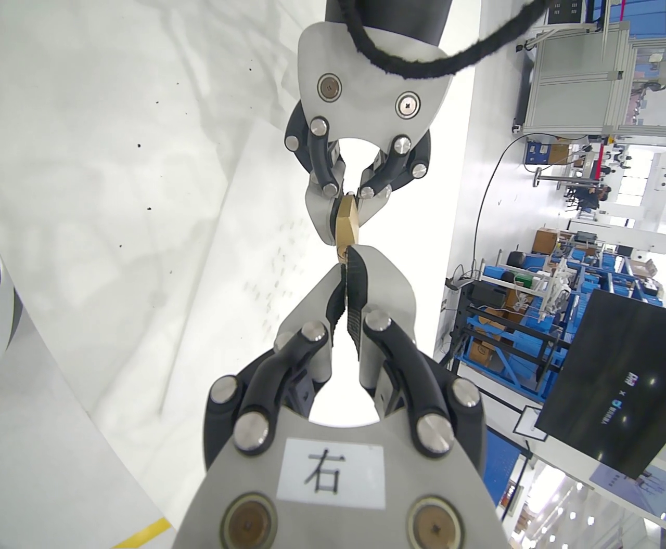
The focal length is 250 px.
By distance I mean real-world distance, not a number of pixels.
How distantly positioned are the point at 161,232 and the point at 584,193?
25.111 feet

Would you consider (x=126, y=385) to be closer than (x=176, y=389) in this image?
Yes

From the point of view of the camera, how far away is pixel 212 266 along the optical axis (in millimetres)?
219

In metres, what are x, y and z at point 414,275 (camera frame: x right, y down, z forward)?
(0.137, 0.029, 0.469)

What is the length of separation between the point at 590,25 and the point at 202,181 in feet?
10.198

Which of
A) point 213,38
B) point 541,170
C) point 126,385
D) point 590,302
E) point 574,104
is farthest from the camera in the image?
point 541,170

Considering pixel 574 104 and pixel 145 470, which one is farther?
pixel 574 104

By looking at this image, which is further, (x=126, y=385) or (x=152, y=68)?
(x=126, y=385)

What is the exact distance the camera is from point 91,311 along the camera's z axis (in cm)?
17.0

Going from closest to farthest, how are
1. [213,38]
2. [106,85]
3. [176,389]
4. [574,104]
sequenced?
[106,85], [213,38], [176,389], [574,104]

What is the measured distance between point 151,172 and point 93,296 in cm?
10.2

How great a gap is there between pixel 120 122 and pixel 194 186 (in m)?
0.062

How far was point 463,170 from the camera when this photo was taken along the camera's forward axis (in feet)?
6.677

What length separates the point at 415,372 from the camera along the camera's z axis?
0.236 feet

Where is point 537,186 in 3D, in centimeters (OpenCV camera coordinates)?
(305.1, -113.3, 383.7)

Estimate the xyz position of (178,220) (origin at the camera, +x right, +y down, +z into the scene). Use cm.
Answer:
(-13.3, -3.2, 19.4)

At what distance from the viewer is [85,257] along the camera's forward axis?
6.30 inches

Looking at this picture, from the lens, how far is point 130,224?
174mm

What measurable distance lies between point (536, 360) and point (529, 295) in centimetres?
89.9

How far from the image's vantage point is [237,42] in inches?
7.29

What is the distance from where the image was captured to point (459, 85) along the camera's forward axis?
15.56 inches

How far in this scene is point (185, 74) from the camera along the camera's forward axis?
0.557 ft

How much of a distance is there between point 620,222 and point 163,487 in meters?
8.093
